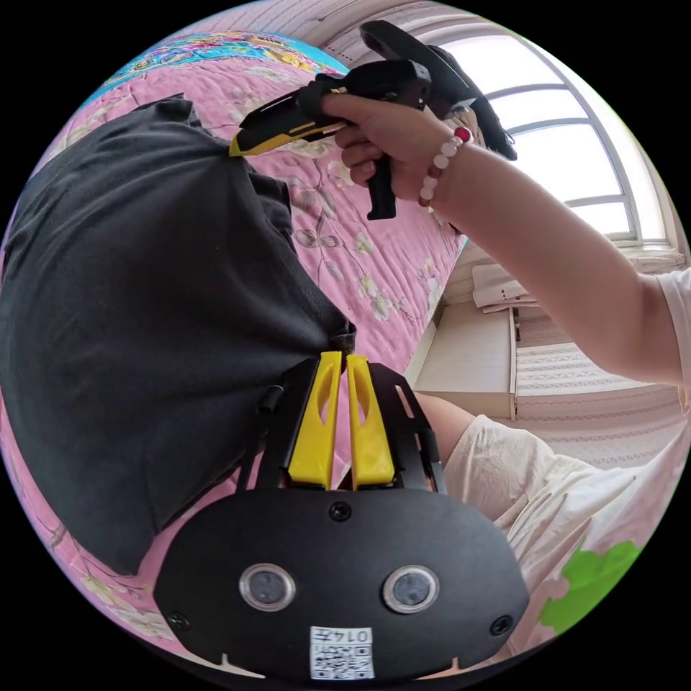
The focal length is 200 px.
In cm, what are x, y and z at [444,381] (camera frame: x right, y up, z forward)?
(62.0, -19.2, 122.7)

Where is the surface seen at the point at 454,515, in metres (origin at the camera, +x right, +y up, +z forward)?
(0.030, -0.047, 0.042)

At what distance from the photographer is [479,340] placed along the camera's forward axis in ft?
4.199

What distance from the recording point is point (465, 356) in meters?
1.259

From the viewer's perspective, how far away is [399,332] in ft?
0.968

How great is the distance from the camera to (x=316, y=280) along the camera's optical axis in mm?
200

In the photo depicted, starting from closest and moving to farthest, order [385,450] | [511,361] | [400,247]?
[385,450]
[400,247]
[511,361]

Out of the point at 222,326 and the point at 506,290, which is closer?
the point at 222,326

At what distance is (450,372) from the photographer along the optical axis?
1244mm

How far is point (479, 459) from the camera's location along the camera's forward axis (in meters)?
0.266

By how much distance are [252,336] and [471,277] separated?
1.900 meters

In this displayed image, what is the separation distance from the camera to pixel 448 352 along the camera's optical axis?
54.79 inches

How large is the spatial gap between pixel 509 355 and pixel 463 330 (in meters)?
0.479

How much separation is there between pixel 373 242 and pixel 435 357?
132.9cm

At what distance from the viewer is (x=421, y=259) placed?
1.209ft

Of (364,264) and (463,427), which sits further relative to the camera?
(463,427)

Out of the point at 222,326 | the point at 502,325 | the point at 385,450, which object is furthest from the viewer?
the point at 502,325

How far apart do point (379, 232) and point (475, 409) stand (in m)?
1.248

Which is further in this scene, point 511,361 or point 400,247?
point 511,361

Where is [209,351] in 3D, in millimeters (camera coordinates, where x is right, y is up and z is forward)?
(-101, 0, 127)

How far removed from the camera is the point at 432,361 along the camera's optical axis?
1.421 m

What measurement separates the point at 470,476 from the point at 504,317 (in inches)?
58.91

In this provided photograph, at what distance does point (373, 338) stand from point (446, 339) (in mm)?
1462
